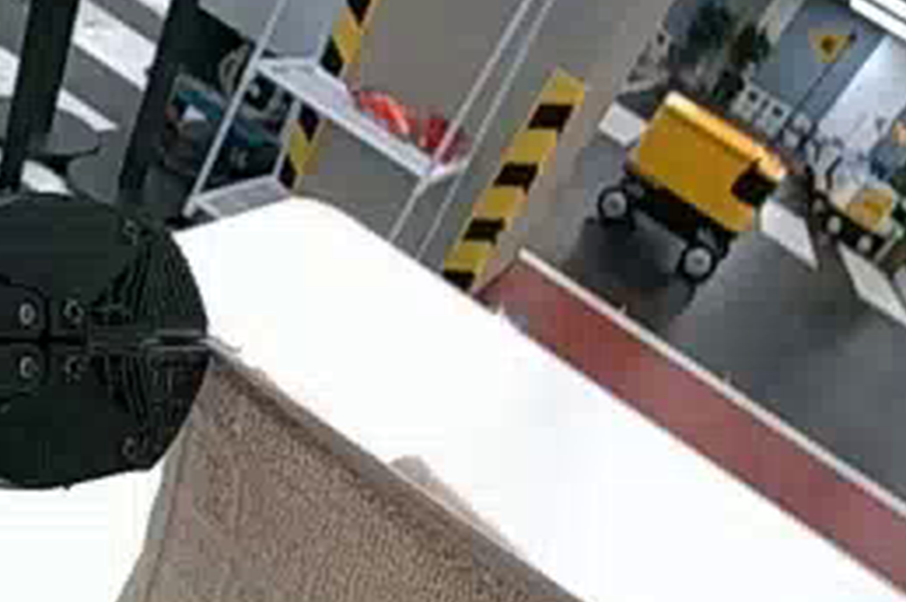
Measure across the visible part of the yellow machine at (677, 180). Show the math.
Physical size ≈ 72.0 cm
Edges: (635, 151), (750, 230)
Size in the image = √((750 − 635)² + (230 − 151)²) = 140 px
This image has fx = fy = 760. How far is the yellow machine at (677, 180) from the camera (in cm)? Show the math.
Depth = focal length × physical size ÷ size in the image = 760 × 72.0 ÷ 140 = 390.9 cm
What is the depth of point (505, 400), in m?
0.529
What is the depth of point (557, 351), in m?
2.586
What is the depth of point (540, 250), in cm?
332.9
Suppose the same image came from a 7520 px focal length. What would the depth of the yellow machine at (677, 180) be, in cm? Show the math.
Depth = focal length × physical size ÷ size in the image = 7520 × 72.0 ÷ 140 = 3867.4 cm
